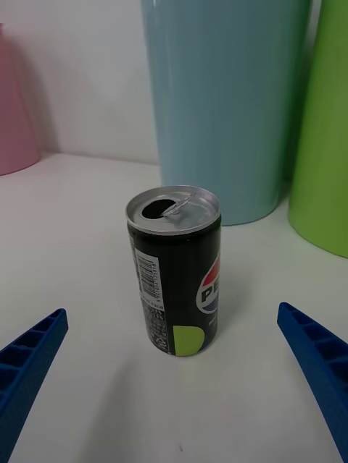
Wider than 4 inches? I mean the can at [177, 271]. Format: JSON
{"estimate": false}
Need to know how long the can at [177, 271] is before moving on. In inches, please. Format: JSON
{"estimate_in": 4.4}
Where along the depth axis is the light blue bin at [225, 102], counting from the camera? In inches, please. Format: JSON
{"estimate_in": 9.7}
